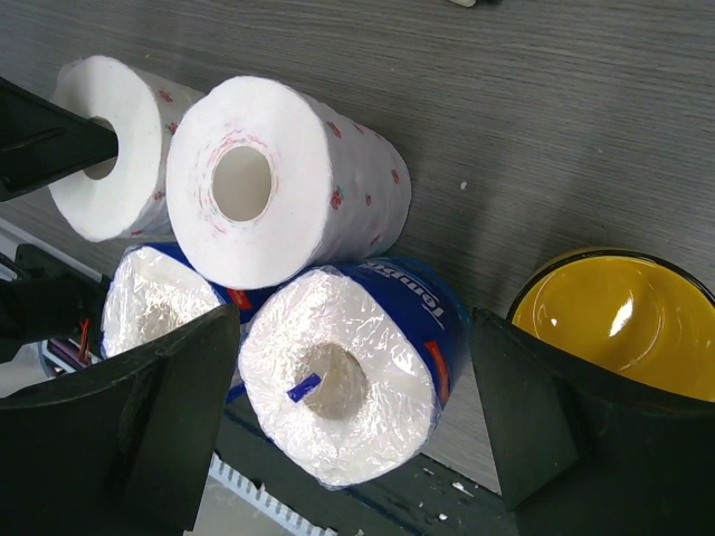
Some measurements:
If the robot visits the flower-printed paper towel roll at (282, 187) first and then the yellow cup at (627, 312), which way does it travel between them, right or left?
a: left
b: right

b

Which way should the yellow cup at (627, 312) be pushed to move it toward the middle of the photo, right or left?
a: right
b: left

b

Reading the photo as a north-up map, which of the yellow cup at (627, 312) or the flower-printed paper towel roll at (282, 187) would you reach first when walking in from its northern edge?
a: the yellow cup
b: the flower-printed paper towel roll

b

